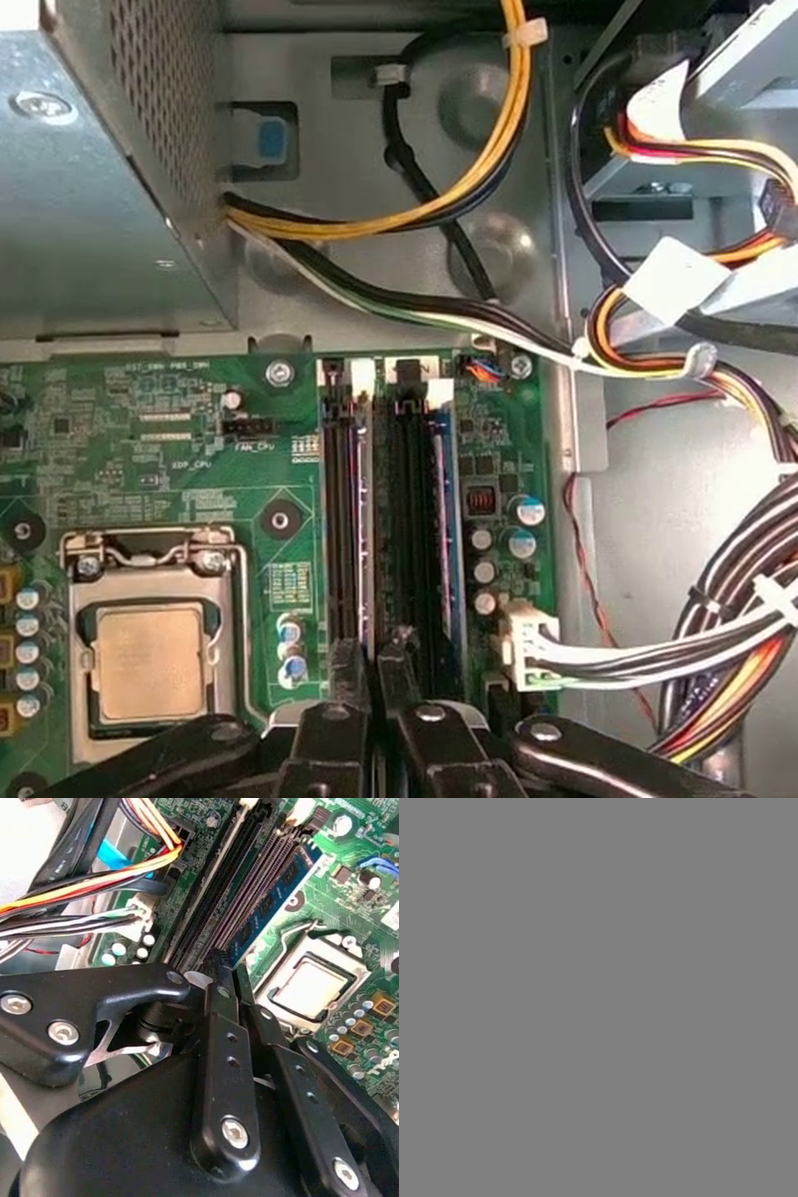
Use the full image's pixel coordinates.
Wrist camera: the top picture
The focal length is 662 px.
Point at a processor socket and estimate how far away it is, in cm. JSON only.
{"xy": [147, 657], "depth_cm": 18.6}
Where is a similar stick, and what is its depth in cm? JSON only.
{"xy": [441, 501], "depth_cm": 17.9}
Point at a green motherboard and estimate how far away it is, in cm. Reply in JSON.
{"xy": [185, 468], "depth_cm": 19.6}
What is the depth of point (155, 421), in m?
0.196
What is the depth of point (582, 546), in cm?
20.8
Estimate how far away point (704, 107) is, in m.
0.150
